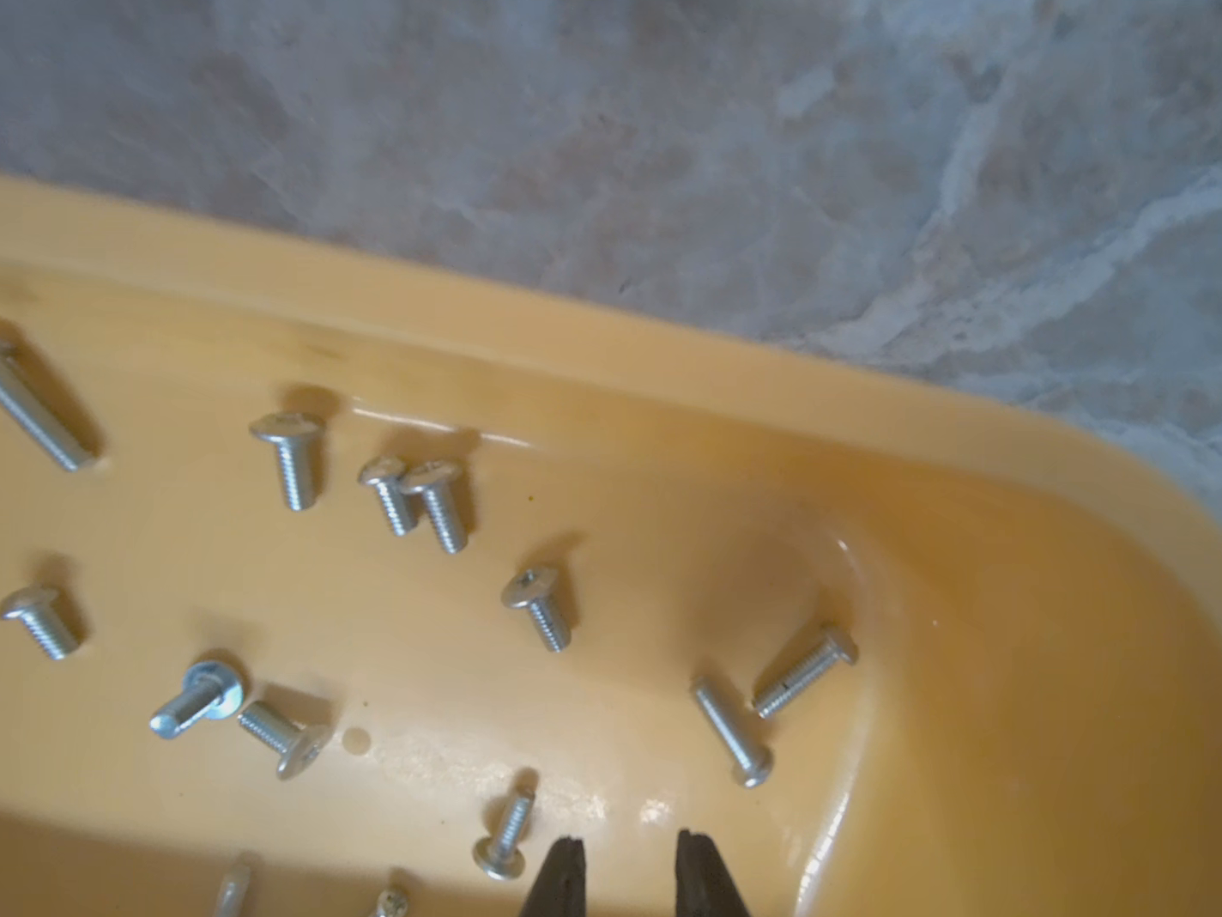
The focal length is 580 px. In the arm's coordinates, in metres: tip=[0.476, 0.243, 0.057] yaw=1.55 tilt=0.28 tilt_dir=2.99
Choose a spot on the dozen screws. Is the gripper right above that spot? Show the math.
Dozen screws: at (291, 470)
Where the gripper would land: (629, 749)
Error right in the picture: about -0.063 m
Error up in the picture: about 0.058 m
Picture right, in the arm's axes = (cos(yaw), sin(yaw)) = (cos(1.55), sin(1.55)) = (0.021, 1.000)
Picture up, in the arm's axes = (-sin(yaw), cos(yaw)) = (-1.000, 0.021)
Move = error right * picture right + error up * picture up = -0.063 * (0.021, 1.000) + 0.058 * (-1.000, 0.021) = (-0.059, -0.062) m
Target = tip + move = (0.476, 0.243) + (-0.059, -0.062) = (0.417, 0.181) m
Distance to move = sqrt((-0.059)^2 + (-0.062)^2) = 0.086 m
Lined up (within 0.02 m)? 0.086 >= 0.02, so no
